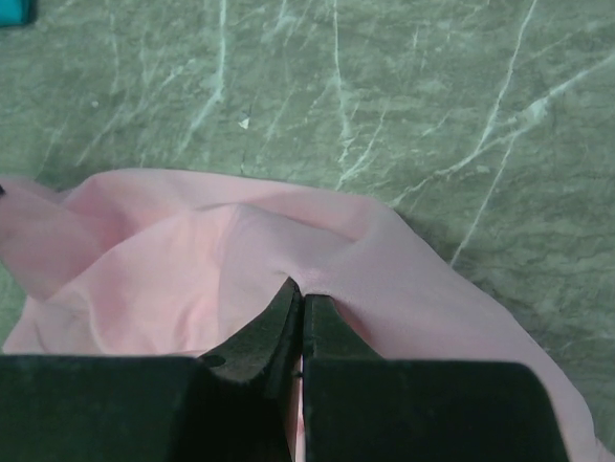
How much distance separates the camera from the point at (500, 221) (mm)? Maybe 293 millimetres.
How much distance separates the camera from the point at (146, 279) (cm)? 35.9 centimetres.
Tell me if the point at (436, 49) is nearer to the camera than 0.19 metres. no
